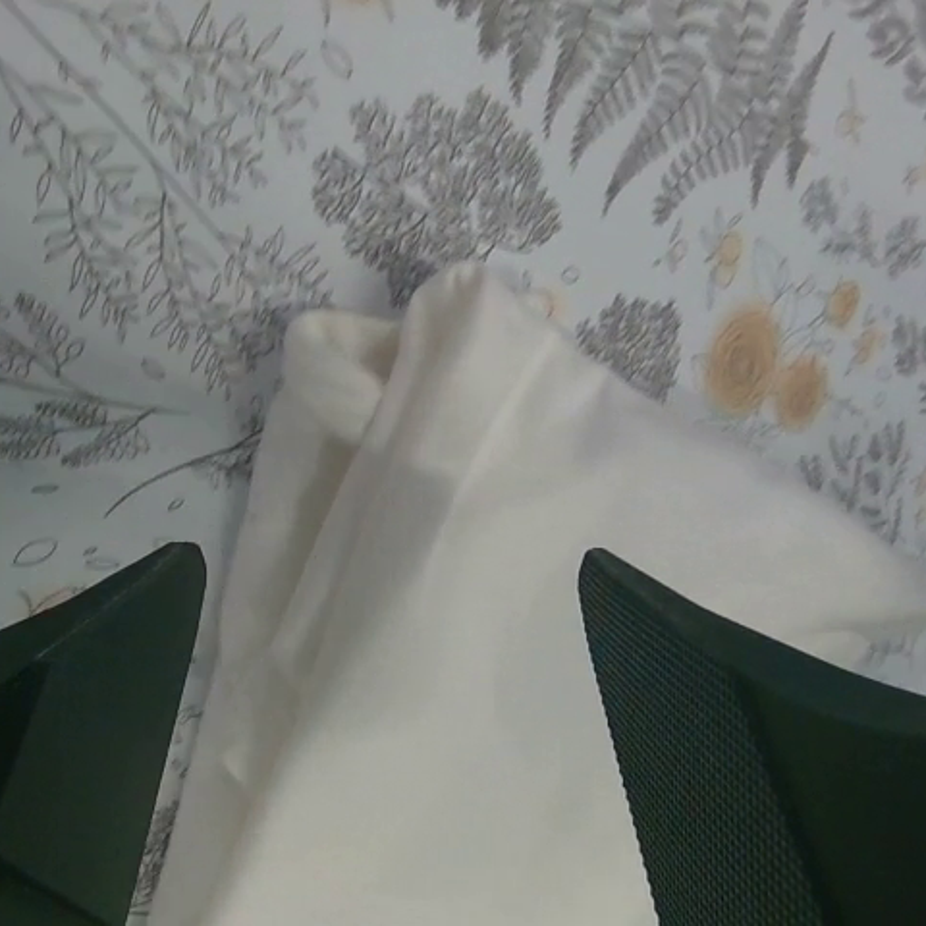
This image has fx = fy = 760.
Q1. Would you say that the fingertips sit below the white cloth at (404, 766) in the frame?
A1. no

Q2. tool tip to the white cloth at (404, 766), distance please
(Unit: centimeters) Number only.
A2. 7.6

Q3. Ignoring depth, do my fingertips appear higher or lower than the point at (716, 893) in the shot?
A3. higher

